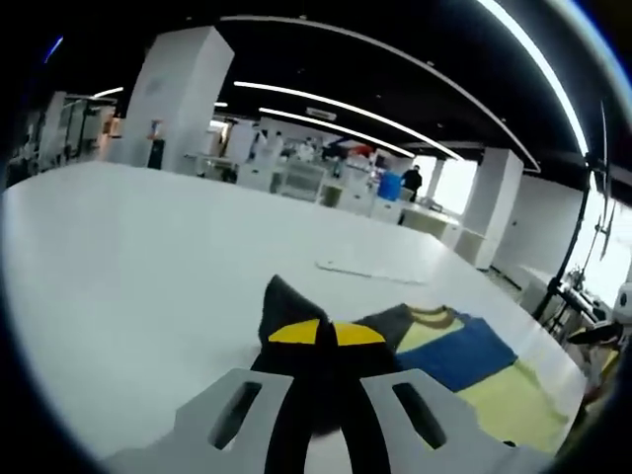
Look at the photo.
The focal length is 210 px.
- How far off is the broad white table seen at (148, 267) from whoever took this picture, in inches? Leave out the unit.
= 9.8
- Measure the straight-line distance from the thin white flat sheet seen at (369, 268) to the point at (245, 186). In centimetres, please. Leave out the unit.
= 202.0
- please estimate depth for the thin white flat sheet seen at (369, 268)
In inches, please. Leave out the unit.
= 19.6
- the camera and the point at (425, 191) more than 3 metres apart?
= yes
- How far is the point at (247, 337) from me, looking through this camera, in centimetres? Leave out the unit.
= 21.8
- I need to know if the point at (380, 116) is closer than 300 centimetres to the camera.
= no
